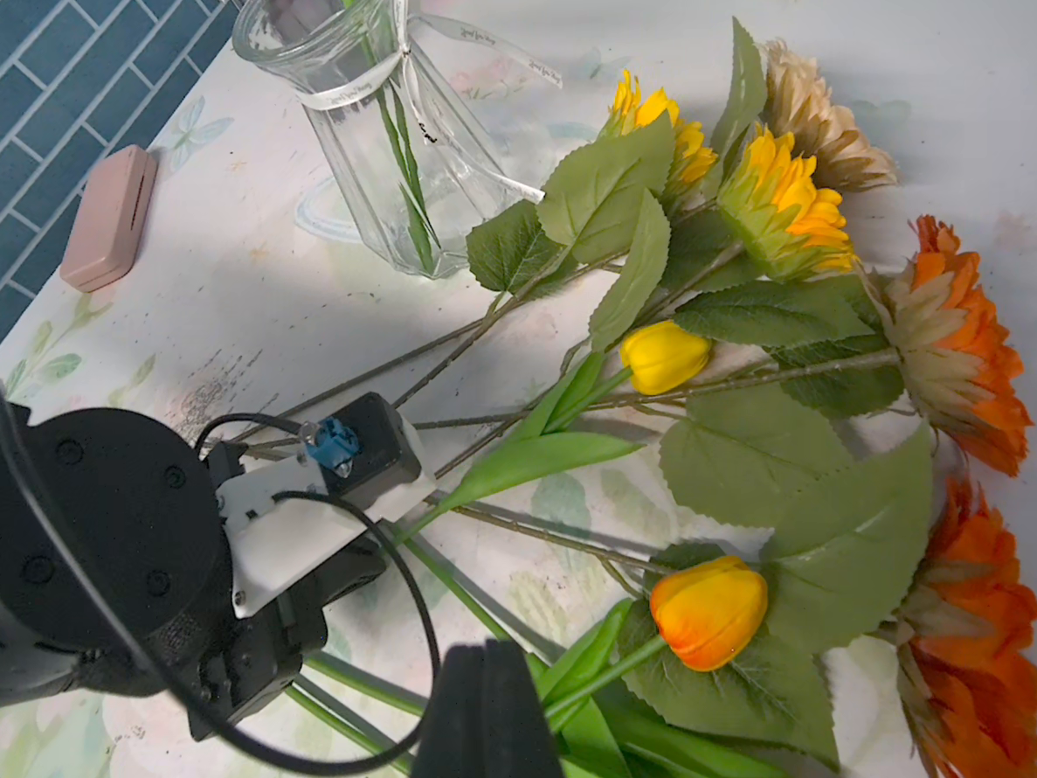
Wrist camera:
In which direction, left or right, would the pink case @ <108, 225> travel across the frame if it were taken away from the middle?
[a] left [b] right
a

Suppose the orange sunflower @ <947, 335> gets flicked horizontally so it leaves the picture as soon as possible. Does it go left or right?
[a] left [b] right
b

